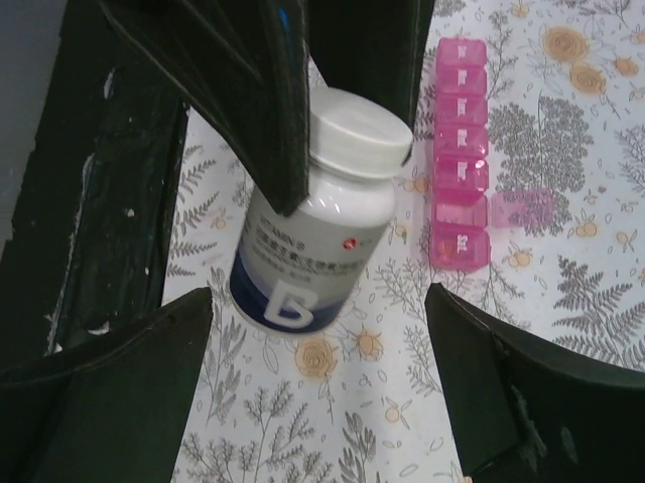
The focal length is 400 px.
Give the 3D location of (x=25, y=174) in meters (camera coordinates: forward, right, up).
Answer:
(0.327, -0.248, 0.060)

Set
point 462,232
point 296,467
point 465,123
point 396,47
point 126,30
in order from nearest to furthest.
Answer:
1. point 126,30
2. point 396,47
3. point 296,467
4. point 462,232
5. point 465,123

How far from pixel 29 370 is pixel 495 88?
1.228 ft

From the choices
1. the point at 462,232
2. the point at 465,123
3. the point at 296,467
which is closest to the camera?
the point at 296,467

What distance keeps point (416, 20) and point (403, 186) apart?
19.7 centimetres

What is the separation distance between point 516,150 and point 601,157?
0.068 metres

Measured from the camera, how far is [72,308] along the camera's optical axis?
11.52 inches

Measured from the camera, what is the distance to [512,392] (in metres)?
0.083

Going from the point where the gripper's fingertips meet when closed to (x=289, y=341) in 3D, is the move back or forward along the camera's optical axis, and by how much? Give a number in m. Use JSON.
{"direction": "forward", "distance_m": 0.132}

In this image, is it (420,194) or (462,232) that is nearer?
(462,232)

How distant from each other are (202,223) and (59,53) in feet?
0.753

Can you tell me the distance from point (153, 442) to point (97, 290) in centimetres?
23.6

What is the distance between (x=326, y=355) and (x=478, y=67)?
0.259 metres

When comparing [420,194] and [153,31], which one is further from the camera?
[420,194]

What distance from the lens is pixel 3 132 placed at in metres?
0.341

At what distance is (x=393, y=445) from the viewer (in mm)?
259

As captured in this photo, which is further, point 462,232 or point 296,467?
point 462,232

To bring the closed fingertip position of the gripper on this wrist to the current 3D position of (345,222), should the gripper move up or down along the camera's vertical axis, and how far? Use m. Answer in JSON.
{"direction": "up", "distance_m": 0.026}

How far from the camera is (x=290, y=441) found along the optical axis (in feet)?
0.857

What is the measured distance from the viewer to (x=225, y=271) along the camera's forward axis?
0.298 metres

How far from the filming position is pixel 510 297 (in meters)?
0.286

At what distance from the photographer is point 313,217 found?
0.392 ft

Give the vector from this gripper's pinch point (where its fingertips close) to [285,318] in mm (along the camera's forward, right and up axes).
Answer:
(-4, -12, -8)

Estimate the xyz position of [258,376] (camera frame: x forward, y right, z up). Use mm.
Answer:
(274, -45, -91)

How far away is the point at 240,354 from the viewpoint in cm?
27.9

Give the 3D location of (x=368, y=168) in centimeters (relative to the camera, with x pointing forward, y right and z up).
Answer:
(11.4, 1.3, 2.2)

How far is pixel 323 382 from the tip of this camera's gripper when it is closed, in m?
0.144
